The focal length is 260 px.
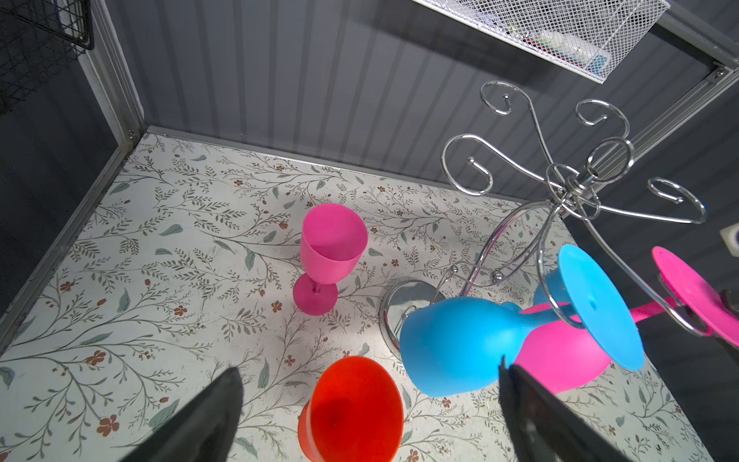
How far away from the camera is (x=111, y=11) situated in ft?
1.374

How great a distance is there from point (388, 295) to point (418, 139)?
378 millimetres

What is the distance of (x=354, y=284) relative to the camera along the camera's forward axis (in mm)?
479

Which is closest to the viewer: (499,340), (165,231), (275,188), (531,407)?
(531,407)

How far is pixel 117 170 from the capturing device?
48.3 centimetres

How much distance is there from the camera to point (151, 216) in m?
0.435

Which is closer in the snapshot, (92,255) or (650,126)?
(92,255)

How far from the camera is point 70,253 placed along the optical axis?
0.370 m

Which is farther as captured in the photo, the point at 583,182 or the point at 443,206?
the point at 443,206

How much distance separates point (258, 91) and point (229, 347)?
1.463 feet

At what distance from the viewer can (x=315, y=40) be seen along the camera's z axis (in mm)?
473

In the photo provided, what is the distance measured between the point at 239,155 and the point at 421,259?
0.436 meters

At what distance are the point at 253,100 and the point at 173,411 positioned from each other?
504mm

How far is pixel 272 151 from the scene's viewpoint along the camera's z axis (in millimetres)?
603

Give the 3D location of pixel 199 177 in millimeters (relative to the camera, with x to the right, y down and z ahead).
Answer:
(-322, -94, 502)

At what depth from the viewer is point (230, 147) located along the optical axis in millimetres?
568

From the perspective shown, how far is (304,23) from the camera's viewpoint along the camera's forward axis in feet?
1.485

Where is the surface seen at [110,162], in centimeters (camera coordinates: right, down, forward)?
(-48.9, -12.2, 50.2)

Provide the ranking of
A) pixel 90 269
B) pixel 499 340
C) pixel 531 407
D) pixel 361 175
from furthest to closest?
pixel 361 175, pixel 90 269, pixel 499 340, pixel 531 407

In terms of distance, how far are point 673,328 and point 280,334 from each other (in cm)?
88.3

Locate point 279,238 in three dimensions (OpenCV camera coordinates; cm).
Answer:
(-16.3, 1.4, 48.2)

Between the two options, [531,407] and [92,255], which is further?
[92,255]

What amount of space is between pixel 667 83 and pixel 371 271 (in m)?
0.784
